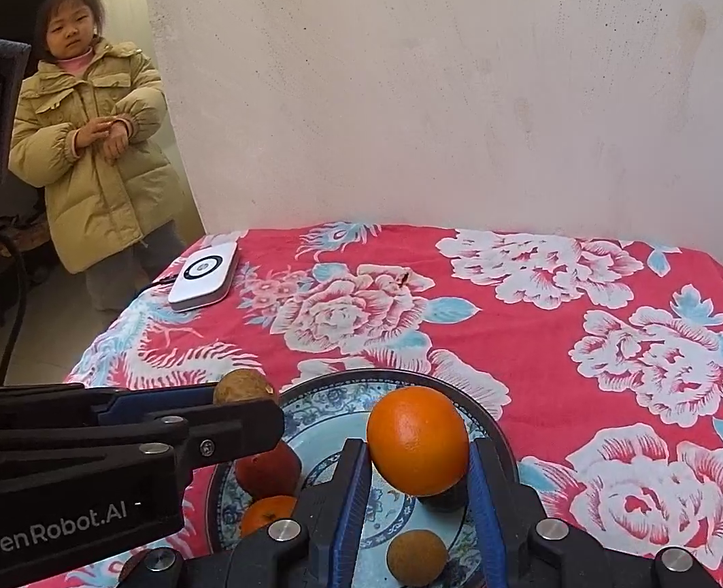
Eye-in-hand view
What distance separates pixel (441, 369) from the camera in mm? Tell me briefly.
The camera sees pixel (441, 369) at a depth of 245 millimetres.
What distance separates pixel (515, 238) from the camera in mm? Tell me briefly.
The camera sees pixel (515, 238) at a depth of 359 millimetres.
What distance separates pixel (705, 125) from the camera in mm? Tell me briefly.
The camera sees pixel (705, 125) at a depth of 243 millimetres.
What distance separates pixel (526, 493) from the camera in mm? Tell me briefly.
The camera sees pixel (526, 493) at a depth of 84 millimetres.
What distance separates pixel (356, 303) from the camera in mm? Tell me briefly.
The camera sees pixel (356, 303) at a depth of 314 millimetres.
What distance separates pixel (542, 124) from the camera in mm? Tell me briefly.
The camera sees pixel (542, 124) at a depth of 306 millimetres.
